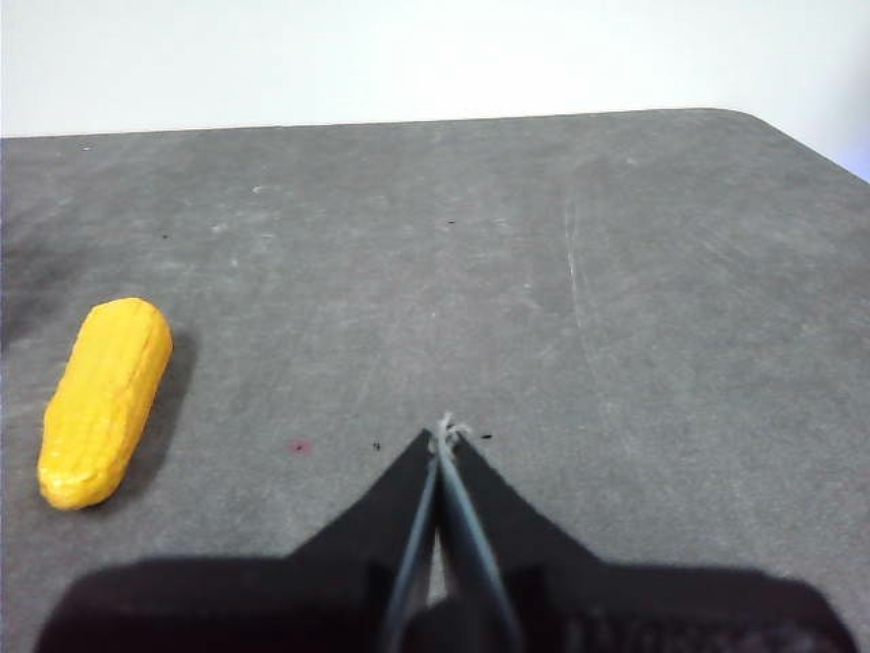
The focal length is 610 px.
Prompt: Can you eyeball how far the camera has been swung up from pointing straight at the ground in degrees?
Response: 55

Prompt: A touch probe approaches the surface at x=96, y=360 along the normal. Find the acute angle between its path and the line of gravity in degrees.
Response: 3

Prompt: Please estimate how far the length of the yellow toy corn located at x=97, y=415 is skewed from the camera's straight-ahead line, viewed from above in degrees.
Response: 8

